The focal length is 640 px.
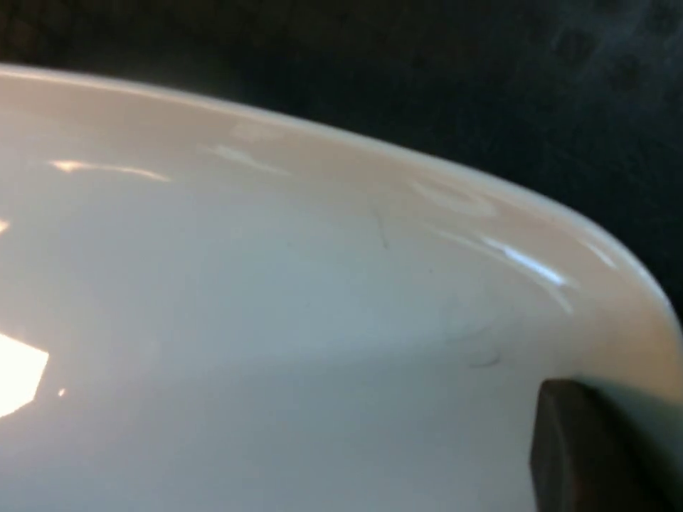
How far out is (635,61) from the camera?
4.15 inches

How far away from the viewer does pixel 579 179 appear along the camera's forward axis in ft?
0.37

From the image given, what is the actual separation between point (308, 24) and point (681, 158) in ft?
0.25

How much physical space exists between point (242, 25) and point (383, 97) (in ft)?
0.12

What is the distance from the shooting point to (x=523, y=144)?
0.379ft

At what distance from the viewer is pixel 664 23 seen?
0.341 feet

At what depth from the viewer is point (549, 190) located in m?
0.11

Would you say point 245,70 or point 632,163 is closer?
point 632,163

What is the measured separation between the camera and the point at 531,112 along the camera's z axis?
11.4cm

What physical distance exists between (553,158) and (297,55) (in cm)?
5.6

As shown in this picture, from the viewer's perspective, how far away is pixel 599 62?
10.8 cm

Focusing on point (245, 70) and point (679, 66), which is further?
point (245, 70)

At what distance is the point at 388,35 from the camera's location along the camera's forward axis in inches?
4.89

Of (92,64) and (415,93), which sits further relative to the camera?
(92,64)

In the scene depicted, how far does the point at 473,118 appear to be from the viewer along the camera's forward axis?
0.390 feet

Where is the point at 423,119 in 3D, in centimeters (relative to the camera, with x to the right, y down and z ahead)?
(1.6, -2.6, 12.3)

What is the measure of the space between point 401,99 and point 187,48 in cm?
5.3

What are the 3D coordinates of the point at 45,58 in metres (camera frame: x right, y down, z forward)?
(-0.073, -0.049, 0.167)

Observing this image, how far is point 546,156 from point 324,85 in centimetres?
4.7

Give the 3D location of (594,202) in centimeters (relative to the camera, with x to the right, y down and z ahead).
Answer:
(4.4, -0.9, 11.1)
